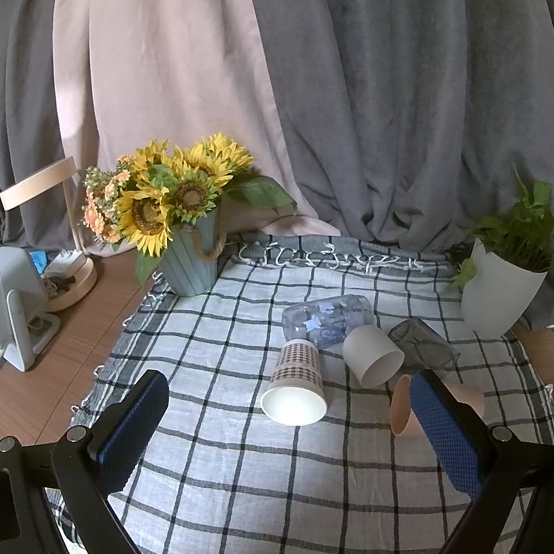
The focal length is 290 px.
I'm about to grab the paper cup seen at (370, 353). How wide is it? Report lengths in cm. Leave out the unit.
6.2

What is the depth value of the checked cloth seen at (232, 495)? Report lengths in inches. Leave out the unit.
10.1

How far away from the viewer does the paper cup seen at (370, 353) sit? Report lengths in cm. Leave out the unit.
34.1

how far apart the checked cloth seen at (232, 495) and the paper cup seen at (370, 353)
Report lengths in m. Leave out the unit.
0.232

